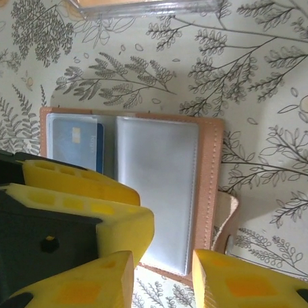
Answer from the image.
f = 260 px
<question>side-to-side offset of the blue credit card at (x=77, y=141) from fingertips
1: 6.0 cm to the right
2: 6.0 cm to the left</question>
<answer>2</answer>
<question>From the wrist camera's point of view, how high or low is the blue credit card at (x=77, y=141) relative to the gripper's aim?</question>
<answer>0.4 cm up</answer>
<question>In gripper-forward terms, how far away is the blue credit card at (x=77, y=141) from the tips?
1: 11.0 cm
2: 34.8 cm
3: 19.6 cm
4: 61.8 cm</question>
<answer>1</answer>
